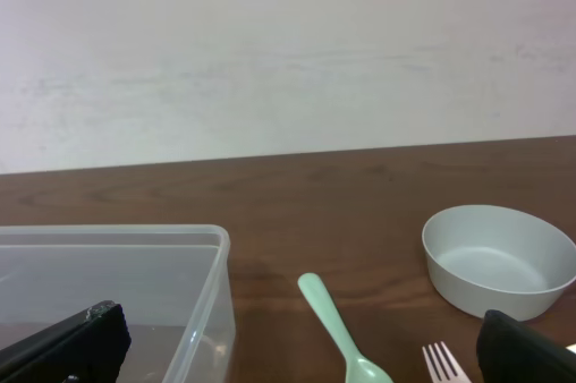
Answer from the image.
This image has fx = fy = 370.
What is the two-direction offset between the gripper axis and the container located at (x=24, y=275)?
Left: 229 millimeters / down: 111 millimeters.
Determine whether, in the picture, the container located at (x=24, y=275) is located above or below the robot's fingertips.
Above.
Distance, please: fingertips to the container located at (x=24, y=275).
Roughly 310 millimeters.
